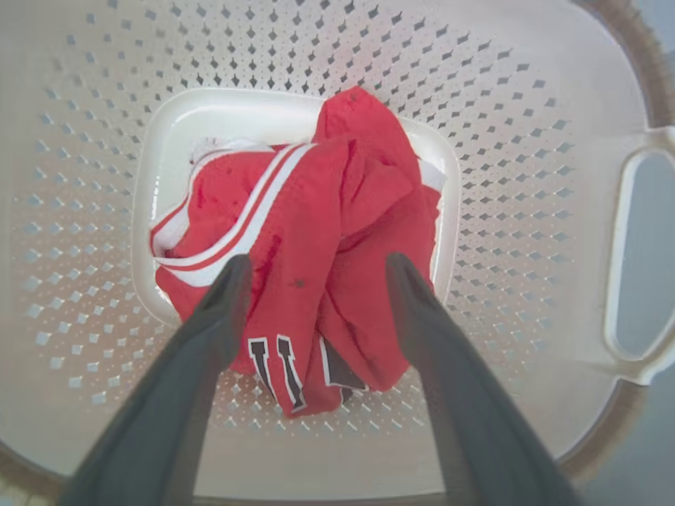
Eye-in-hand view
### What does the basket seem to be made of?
It seems to be made of plastic.

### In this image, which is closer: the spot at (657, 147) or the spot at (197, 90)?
The spot at (657, 147).

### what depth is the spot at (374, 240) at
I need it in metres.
0.201 m.

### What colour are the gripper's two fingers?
Dark grey

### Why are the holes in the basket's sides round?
They're diamond-shaped, not round

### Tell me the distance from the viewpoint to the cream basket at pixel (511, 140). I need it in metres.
0.230 m.

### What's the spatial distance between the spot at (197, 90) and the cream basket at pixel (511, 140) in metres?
0.223 m.

